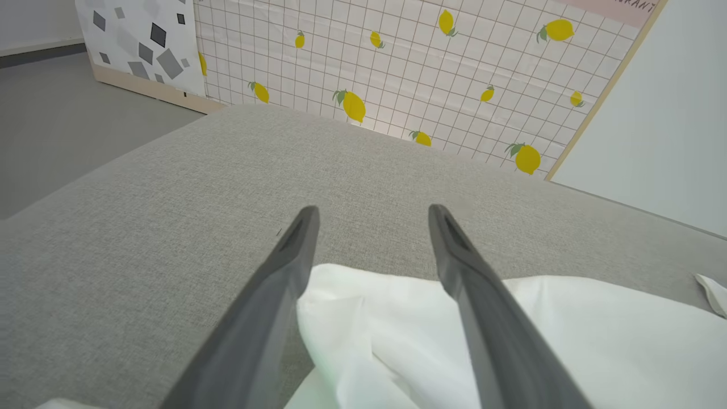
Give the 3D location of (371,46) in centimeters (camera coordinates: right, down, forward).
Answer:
(2.3, -42.9, 79.5)

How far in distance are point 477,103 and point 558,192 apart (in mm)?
519

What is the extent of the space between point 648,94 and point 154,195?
1260 mm

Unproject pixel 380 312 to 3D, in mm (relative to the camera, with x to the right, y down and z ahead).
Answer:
(10, 70, 165)

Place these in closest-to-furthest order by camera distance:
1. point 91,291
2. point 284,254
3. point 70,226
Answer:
point 284,254
point 91,291
point 70,226

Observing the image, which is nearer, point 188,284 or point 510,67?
point 188,284

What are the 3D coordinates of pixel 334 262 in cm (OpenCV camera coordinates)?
(-2.1, 5.0, 20.4)

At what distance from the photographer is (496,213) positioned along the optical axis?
11.42 inches

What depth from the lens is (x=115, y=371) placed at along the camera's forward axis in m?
0.13

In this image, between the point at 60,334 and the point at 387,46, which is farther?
the point at 387,46

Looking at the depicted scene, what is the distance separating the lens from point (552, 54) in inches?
27.85

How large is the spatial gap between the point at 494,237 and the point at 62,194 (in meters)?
0.38

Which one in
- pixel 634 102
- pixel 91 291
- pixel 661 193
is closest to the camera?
pixel 91 291

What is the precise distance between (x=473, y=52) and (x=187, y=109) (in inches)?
40.76

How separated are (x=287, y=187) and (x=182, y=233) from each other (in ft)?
0.31

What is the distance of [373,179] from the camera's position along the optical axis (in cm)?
29.8

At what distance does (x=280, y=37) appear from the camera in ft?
2.74

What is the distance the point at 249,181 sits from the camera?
262 mm

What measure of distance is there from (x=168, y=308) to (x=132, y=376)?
3.8 centimetres

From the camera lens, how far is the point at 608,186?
40.04 inches

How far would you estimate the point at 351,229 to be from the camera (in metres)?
0.23

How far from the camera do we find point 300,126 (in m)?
0.38
